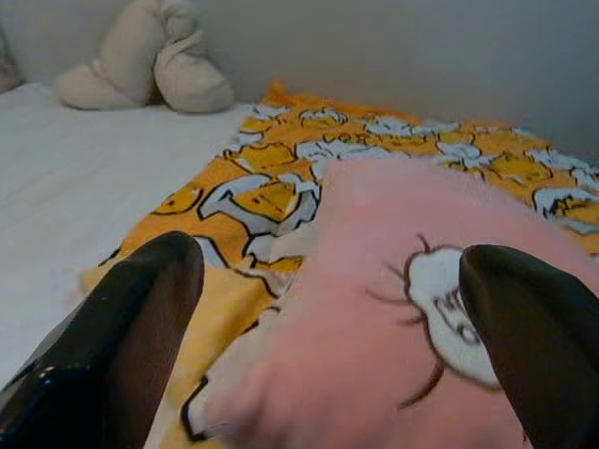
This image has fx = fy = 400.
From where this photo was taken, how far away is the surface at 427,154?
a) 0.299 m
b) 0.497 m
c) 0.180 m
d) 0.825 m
d

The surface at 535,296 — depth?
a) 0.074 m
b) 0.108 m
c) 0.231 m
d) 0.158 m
a

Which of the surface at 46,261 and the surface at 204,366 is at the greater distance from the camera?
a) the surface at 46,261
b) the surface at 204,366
a

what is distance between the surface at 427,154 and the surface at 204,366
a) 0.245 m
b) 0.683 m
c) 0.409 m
b

